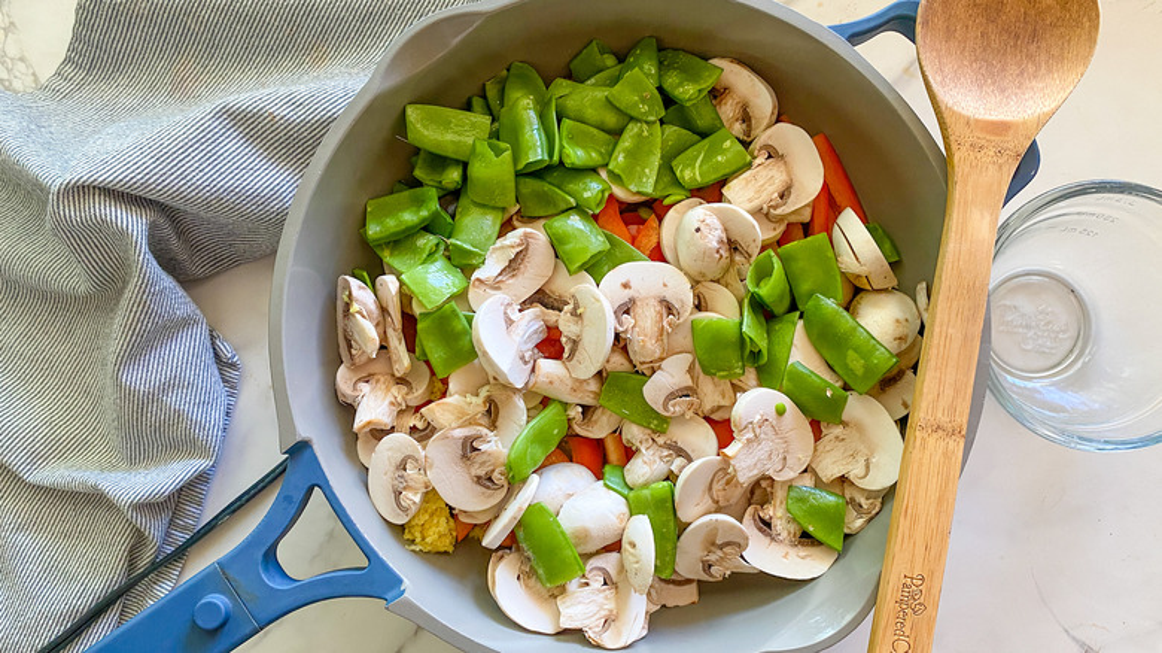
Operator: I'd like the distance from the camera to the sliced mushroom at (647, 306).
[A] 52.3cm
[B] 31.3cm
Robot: [A] 52.3cm
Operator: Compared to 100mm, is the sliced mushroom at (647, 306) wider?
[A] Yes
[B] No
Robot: [B] No
